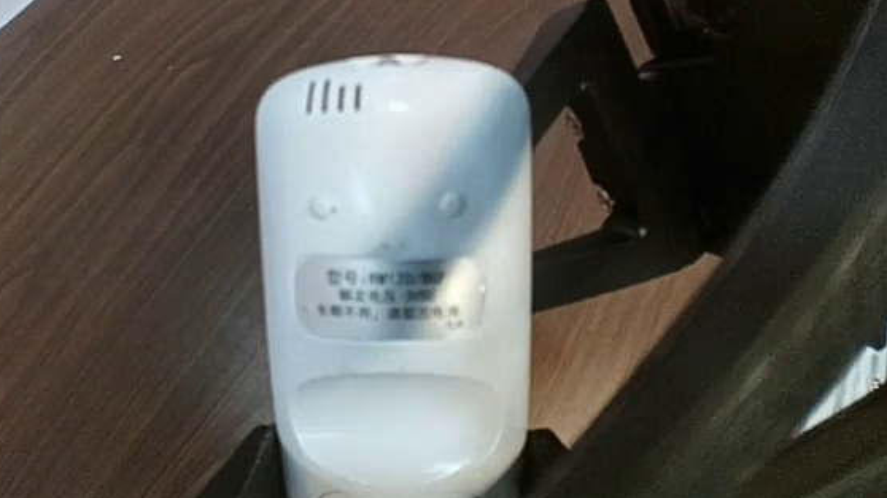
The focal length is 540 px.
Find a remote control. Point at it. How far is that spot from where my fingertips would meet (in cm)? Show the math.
Where the fingertips would meet: at (402, 455), depth ~ 9.3 cm
Remote control: at (393, 258), depth ~ 7.3 cm
Forward = object depth - fingertip depth = 7.3 - 9.3 = -2.0 cm
Right of the fingertips ~ -0.2 cm
Down from the fingertips ~ -4.2 cm
Distance = sqrt(forward**2 + right**2 + down**2) = sqrt((-2.0)**2 + (-0.2)**2 + (-4.2)**2) = 4.7 cm
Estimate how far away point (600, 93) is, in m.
0.11
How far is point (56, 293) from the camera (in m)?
0.28
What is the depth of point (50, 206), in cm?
31.4
